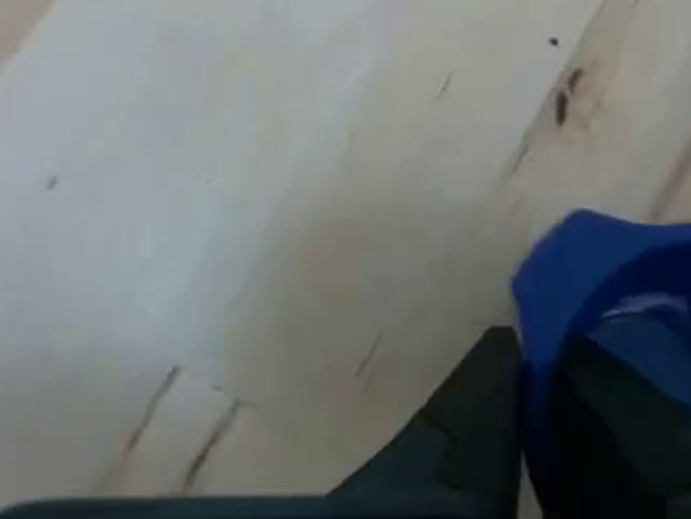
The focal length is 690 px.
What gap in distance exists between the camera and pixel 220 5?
11.1cm

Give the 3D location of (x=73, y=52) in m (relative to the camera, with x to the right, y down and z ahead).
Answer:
(-0.040, -0.031, 0.109)

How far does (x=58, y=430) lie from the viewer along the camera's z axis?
0.351ft

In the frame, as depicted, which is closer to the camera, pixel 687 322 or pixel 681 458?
pixel 681 458

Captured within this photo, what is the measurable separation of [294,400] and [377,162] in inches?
1.54

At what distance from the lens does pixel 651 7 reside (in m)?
0.114

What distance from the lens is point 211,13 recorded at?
11.0 centimetres

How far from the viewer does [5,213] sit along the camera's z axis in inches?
4.25

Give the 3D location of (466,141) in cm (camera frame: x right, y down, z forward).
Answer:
(2.0, -1.9, 11.1)

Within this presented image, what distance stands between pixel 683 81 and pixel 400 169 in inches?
2.12

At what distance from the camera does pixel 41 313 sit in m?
0.108

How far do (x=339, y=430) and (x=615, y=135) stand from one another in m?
0.067

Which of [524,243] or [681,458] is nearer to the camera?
[681,458]

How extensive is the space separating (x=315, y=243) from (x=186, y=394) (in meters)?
0.029

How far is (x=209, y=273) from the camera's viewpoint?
0.109 meters

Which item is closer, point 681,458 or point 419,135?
point 681,458

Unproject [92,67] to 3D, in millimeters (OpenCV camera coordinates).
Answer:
(-37, -29, 109)

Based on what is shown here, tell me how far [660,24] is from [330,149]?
0.207 ft

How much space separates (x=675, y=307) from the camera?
108mm

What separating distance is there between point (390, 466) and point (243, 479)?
4.9 centimetres

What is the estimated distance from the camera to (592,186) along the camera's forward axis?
0.112 m
